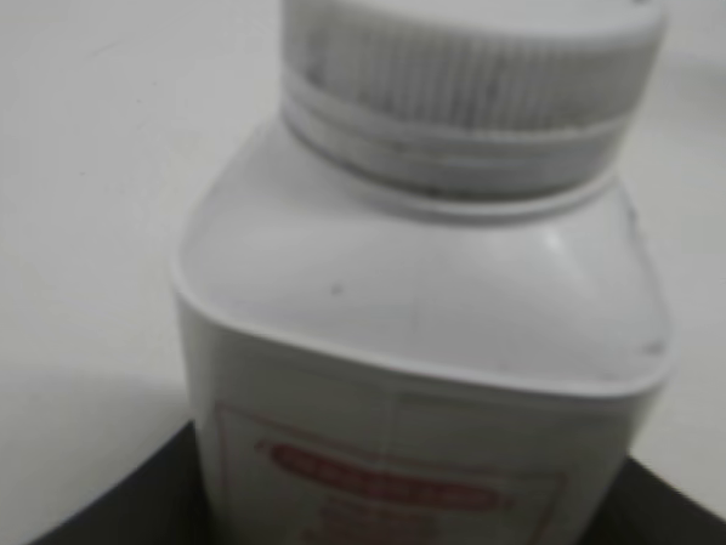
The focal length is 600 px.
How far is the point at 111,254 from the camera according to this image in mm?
208

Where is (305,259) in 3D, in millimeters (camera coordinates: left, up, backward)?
(20, 5, -210)

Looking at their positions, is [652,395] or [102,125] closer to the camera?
[652,395]

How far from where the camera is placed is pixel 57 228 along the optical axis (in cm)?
21.5

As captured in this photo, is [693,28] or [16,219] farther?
[693,28]

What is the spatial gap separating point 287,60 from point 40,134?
0.136 metres

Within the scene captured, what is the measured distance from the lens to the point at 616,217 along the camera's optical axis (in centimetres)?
26.2

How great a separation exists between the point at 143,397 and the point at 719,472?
15.7 cm

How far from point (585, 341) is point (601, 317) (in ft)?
0.051

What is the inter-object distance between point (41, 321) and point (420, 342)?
11.5 centimetres

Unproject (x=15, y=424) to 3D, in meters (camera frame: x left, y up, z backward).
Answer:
(0.089, -0.039, -0.156)

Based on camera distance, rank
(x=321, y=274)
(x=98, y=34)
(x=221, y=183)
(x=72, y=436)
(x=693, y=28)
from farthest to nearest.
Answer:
(x=693, y=28) > (x=98, y=34) > (x=221, y=183) > (x=321, y=274) > (x=72, y=436)

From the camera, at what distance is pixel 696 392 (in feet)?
0.604

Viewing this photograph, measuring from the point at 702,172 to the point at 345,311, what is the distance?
0.672ft

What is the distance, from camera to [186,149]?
0.263 m

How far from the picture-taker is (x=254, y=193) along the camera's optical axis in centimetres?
24.3

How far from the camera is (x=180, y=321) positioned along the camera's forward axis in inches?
7.41

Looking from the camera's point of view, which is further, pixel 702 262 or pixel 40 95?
pixel 40 95

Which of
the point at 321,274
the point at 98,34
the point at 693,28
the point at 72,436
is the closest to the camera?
the point at 72,436

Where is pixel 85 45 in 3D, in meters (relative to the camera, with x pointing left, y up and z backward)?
(0.154, 0.126, -0.332)

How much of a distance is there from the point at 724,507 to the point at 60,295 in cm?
19.9

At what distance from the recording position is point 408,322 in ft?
0.642

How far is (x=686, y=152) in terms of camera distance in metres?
0.305
